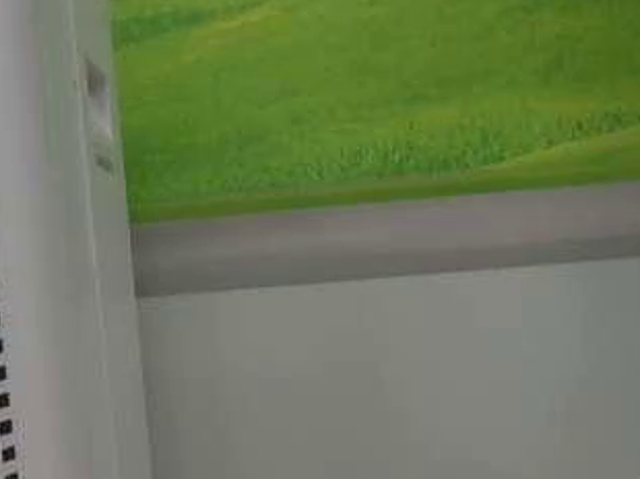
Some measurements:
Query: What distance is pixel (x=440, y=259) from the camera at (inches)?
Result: approximately 37 inches
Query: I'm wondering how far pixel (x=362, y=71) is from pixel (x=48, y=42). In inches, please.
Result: approximately 21 inches
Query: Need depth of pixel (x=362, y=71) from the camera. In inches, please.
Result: approximately 37 inches
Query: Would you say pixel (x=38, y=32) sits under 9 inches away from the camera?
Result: no
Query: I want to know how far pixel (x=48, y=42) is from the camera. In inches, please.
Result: approximately 18 inches
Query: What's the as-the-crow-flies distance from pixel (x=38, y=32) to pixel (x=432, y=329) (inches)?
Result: approximately 24 inches
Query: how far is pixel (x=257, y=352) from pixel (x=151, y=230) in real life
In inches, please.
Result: approximately 7 inches
